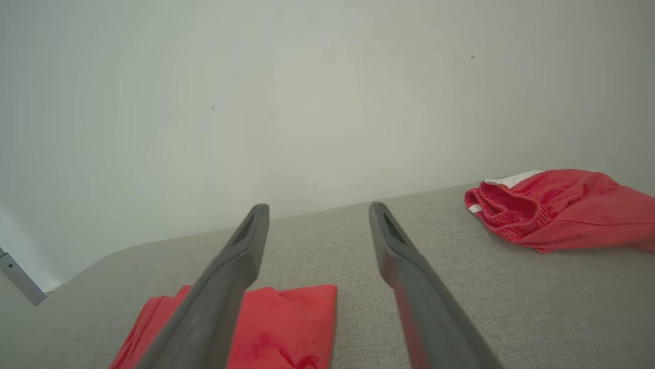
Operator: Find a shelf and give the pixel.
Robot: No shelf visible.
Operator: At which pixel can you see any garment, and how far away, in m?
Robot: (276, 328), 0.207 m
Operator: Which object, the surface at (360, 132) or the surface at (241, 269), has more distance to the camera?
Robot: The surface at (360, 132).
